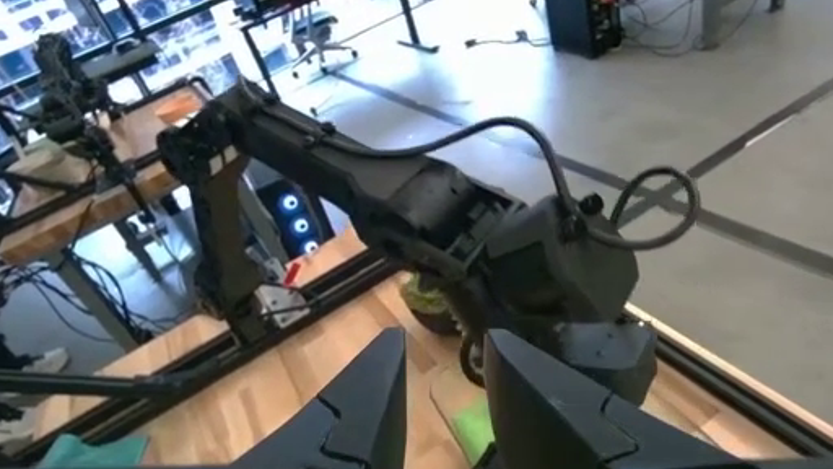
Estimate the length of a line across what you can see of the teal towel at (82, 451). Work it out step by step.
Actual span: about 11.6 cm
Edge pixels: (47, 451), (143, 451)
Span in pixels = 143 - 47 = 96 px
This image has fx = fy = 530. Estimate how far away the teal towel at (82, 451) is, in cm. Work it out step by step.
Distance = focal length * actual span / span in pixels = 530 * 11.6 / 96 = 64.0 cm
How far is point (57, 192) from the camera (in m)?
1.641
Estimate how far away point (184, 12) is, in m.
3.738
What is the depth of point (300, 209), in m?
2.254
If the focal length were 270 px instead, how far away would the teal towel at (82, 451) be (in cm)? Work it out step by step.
Distance = focal length * actual span / span in pixels = 270 * 11.6 / 96 = 32.6 cm
